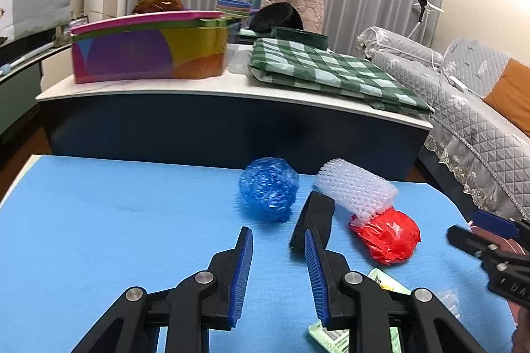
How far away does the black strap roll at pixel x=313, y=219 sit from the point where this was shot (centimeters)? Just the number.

19.9

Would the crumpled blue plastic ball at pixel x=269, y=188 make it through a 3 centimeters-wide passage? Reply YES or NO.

NO

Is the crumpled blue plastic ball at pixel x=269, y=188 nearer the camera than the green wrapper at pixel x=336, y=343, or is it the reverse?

green wrapper

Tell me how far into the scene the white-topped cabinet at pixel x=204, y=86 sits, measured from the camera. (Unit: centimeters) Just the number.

23.9

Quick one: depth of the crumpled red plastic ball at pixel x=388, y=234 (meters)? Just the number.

0.213

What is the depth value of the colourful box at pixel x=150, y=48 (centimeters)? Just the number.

22.0

